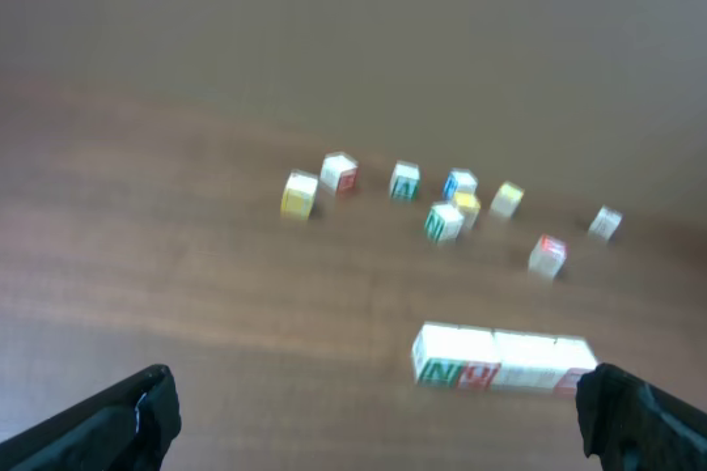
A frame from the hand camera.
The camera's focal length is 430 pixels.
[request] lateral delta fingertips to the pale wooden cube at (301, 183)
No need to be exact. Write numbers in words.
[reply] left by three inches
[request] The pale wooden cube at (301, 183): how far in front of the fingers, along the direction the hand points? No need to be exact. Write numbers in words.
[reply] fourteen inches
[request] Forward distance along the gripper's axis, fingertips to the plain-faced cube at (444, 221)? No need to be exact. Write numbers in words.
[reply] fourteen inches
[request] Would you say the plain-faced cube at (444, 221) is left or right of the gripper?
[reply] right
